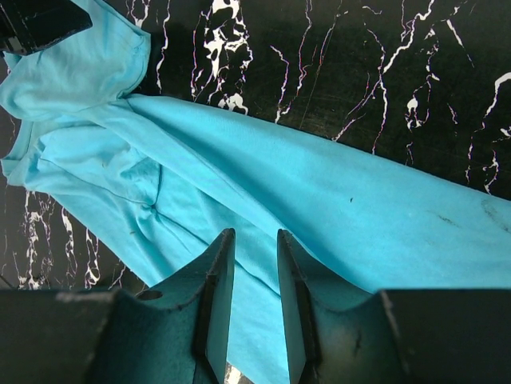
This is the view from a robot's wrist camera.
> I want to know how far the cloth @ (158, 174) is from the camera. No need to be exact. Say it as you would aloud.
thirty centimetres
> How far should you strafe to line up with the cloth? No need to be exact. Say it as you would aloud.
left: ten centimetres
